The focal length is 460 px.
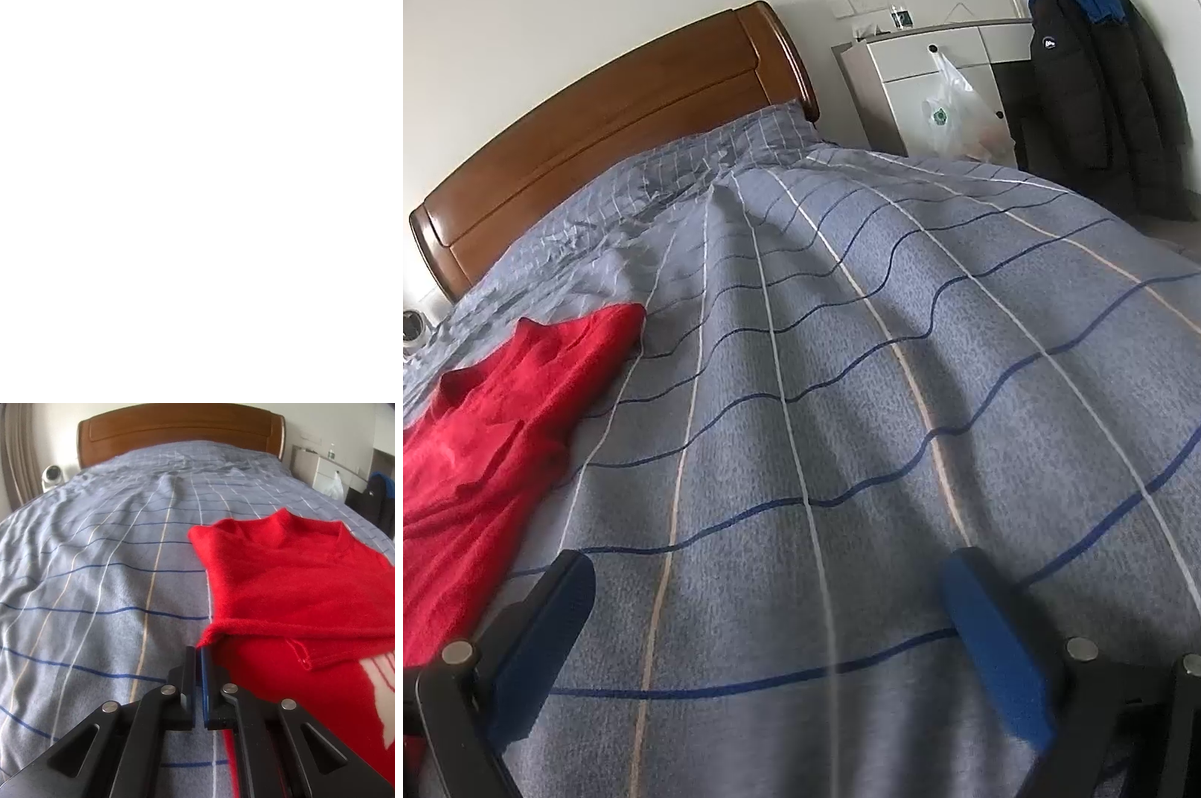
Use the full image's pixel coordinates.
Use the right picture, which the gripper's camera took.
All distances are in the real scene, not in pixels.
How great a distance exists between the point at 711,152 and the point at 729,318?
124.5cm

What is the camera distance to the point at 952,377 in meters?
0.148

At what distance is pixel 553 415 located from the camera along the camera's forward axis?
0.722 ft

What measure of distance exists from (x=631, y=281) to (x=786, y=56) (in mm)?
1496

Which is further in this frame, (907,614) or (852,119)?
(852,119)

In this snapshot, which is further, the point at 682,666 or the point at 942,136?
the point at 942,136

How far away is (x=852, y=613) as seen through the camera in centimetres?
10.3

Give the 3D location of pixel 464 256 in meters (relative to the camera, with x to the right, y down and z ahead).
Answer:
(-1.463, -0.657, 1.547)

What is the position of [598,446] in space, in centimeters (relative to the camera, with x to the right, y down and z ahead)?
(-9.8, 2.2, 20.5)

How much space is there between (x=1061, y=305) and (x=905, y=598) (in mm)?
114

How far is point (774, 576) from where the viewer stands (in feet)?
0.388

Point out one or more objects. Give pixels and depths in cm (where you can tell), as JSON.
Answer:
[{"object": "wooden headboard", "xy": [609, 139], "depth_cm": 141.2}, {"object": "striped bedcover", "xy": [833, 438], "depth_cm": 15.2}, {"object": "dark coat", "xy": [1094, 87]}, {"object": "white cabinet", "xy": [908, 65], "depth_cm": 112.2}]

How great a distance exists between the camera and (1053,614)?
83mm

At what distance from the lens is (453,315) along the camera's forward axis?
128.3cm

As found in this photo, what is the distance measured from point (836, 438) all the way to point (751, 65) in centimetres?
173.5

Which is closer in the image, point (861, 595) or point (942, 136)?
point (861, 595)

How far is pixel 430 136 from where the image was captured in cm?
127.7

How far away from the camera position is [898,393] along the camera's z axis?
151mm
